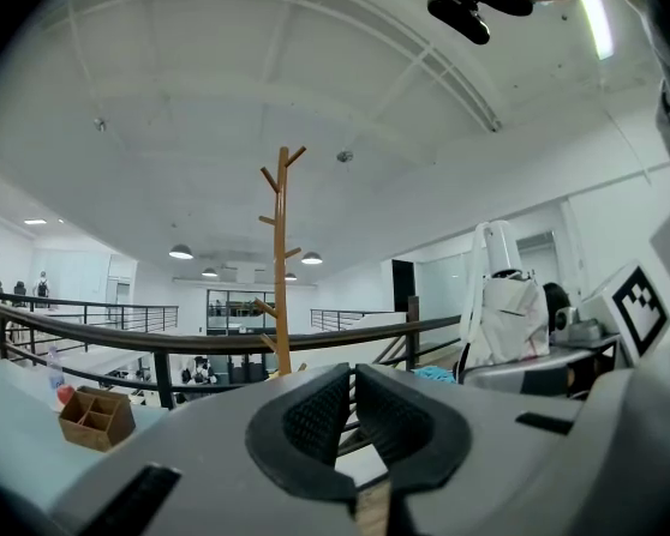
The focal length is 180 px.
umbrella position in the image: Not in view
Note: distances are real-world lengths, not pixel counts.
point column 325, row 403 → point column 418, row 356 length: 138 cm
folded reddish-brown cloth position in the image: Not in view
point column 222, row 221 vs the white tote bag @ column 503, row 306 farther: Point column 222, row 221
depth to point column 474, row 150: 213 cm
